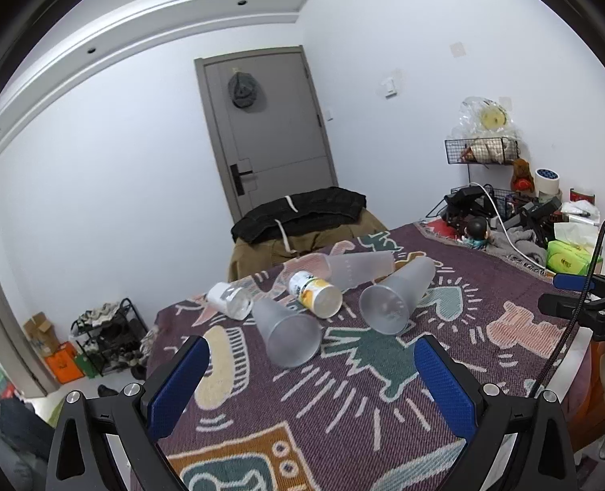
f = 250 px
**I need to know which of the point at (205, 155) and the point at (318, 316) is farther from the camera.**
the point at (205, 155)

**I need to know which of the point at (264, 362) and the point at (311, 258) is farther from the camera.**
the point at (311, 258)

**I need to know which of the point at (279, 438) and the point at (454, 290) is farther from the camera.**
the point at (454, 290)

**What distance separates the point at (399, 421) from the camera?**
21.0 cm

